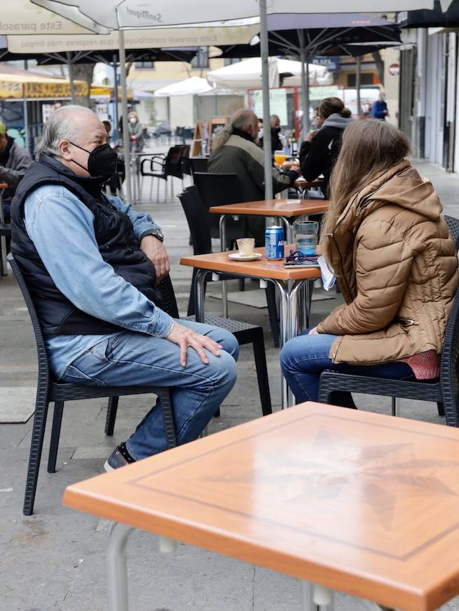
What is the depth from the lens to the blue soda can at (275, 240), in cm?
490.2
